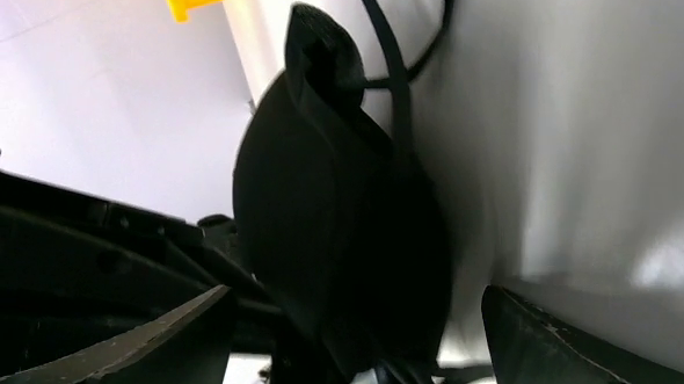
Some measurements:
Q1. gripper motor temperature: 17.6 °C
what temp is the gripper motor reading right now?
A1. the gripper motor is reading 17.6 °c.

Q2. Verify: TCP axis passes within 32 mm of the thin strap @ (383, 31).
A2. No.

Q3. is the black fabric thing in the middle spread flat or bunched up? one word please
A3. bunched

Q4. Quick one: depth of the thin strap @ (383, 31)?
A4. Somewhere near 130 mm.

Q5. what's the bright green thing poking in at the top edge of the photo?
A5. it's yellow, not green; can't tell what it is

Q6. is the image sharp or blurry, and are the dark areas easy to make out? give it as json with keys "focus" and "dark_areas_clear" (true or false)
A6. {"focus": "blurry", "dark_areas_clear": false}

